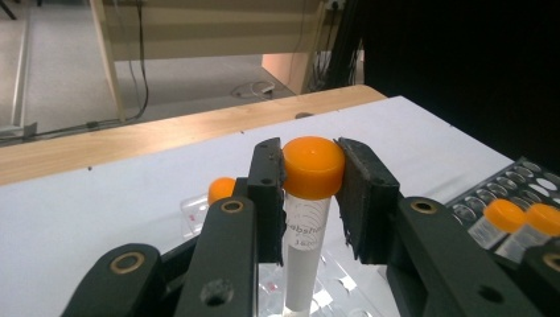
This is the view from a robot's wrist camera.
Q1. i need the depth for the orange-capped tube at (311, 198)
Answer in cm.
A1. 9.5 centimetres, roughly.

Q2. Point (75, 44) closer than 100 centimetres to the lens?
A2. No.

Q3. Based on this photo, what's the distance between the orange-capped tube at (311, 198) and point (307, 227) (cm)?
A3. About 1.2 centimetres apart.

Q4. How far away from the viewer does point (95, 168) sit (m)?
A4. Maybe 0.330 metres.

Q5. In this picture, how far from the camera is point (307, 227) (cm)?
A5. It's 10.1 centimetres away.

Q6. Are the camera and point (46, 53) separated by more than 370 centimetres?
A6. No.

